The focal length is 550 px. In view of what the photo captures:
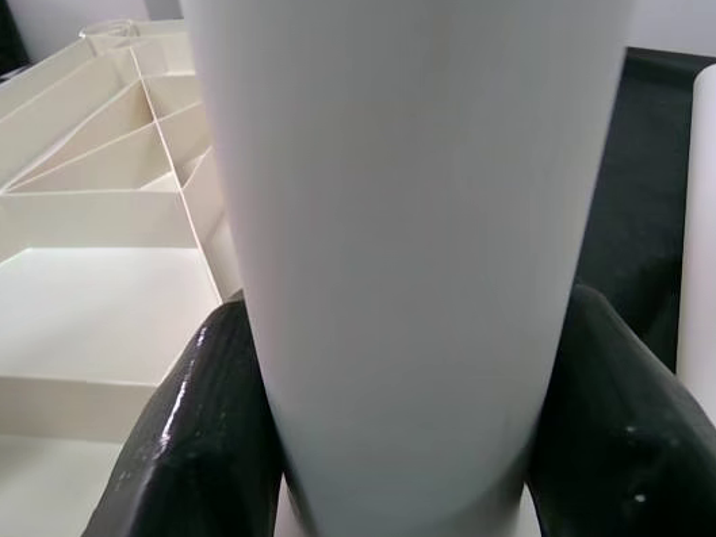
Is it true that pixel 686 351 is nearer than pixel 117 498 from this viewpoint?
No

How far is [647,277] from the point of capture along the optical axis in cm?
27.1

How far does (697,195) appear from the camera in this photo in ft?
0.958

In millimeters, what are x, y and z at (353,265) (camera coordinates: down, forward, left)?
(0, 52, 0)

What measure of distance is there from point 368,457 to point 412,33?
0.148 feet

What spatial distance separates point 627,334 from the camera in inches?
2.57

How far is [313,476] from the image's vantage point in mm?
68

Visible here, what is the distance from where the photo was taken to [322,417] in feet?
0.201

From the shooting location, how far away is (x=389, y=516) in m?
0.067

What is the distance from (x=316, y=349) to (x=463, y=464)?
2.2 cm

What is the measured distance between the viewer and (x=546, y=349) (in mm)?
61

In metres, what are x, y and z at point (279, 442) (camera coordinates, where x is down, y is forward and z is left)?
(0.022, 0.069, 0.010)

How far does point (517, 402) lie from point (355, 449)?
0.019 metres

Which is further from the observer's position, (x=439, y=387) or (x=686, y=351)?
(x=686, y=351)

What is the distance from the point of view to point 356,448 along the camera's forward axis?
62mm
